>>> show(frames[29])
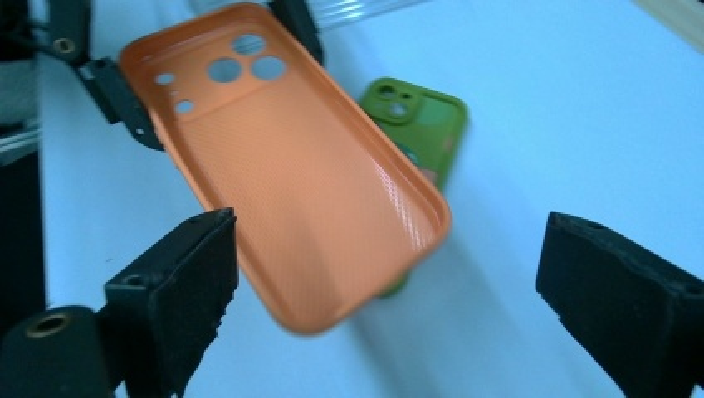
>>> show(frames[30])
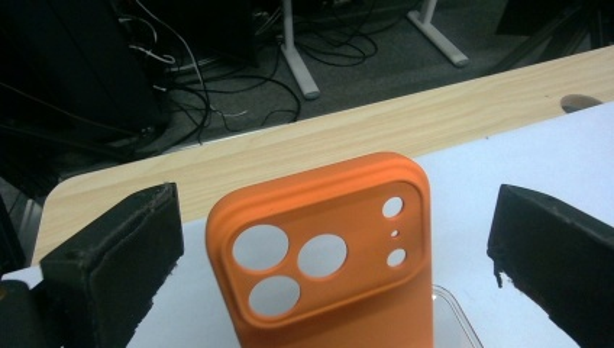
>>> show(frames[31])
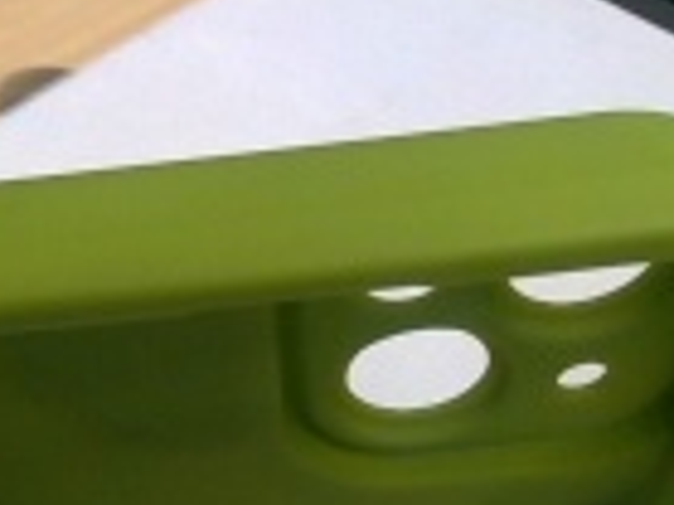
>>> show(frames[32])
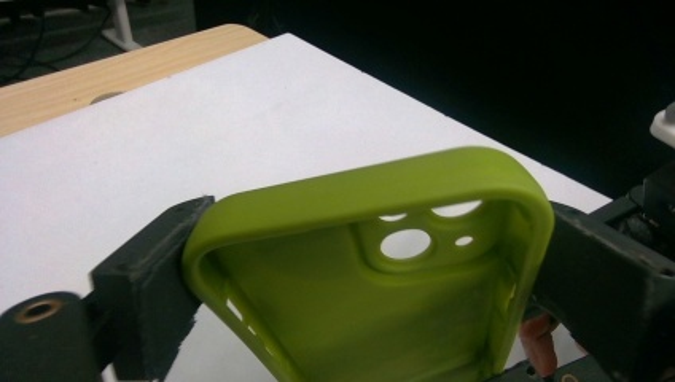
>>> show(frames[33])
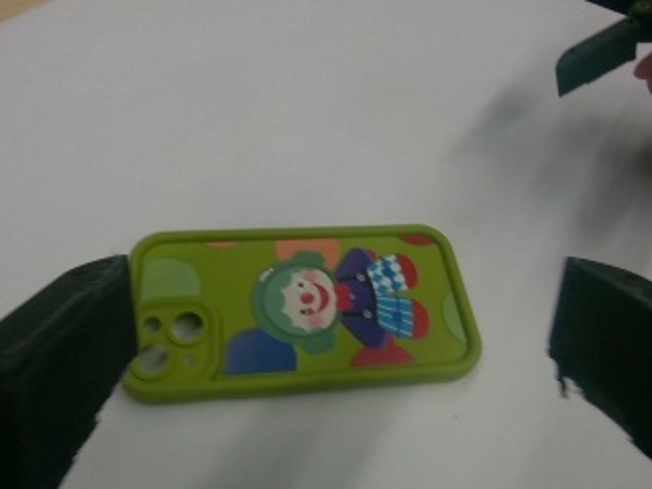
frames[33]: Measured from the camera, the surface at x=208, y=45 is 30.0 centimeters away.
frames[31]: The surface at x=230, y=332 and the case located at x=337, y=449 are 1.8 centimeters apart.
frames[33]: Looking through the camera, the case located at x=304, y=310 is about 19.1 centimeters away.
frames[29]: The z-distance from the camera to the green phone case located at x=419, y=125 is 24.7 centimeters.
